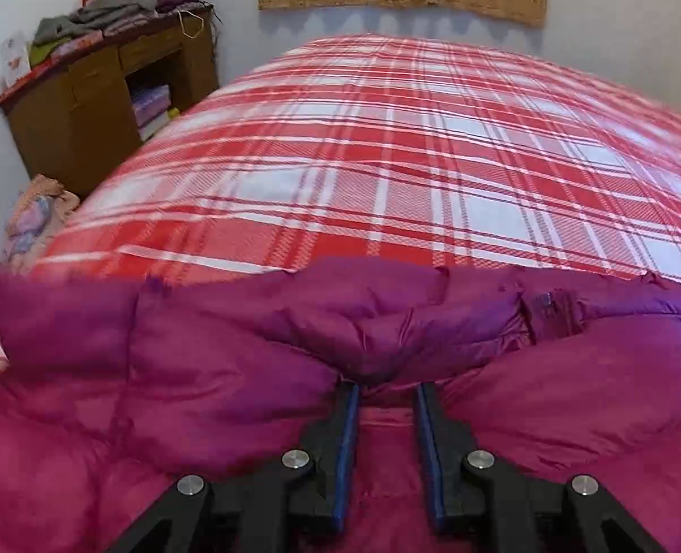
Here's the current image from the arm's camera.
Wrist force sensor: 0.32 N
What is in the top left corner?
It is a wooden desk with clothes piled on top.

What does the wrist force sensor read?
0.32 N

What's the camera's distance to the spot at pixel (377, 43)? Write numbers in words.
seventy-four centimetres

Say the depth of the magenta puffer jacket seen at (182, 391). Write numbers in words.
ten centimetres

How far is the spot at pixel (112, 161) from me, looking through this camera? Write numbers in words.
one hundred thirteen centimetres

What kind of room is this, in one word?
Bedroom

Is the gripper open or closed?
Partly open

Quick one: depth of the spot at pixel (525, 421)? Write numbers in words.
nine centimetres

